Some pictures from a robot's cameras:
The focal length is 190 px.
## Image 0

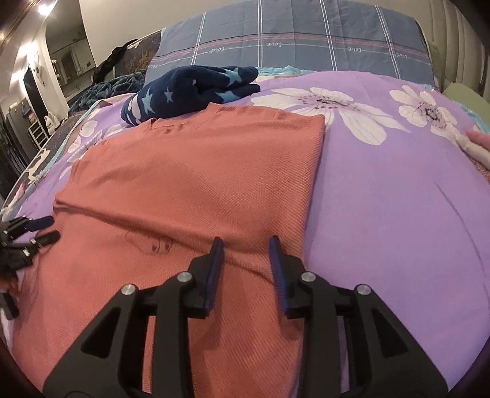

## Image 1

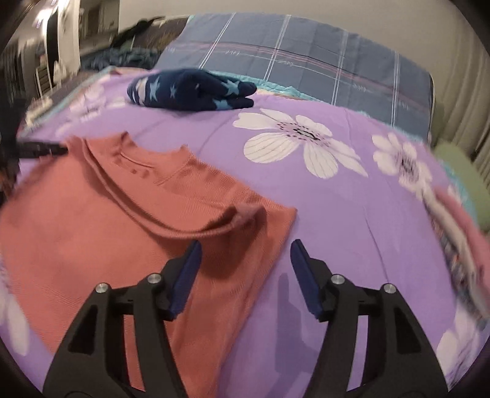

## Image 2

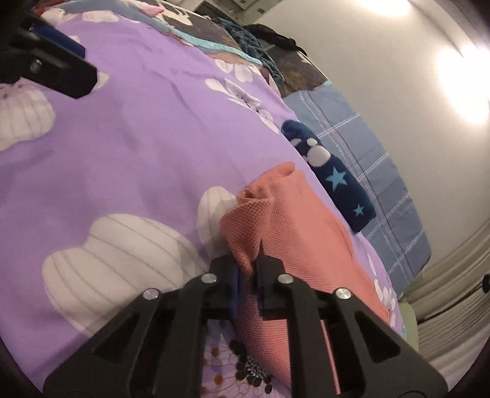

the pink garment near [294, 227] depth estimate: 14.5 cm.
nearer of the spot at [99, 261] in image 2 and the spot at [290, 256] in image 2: The spot at [99, 261] in image 2.
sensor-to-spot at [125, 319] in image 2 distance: 4.8 cm.
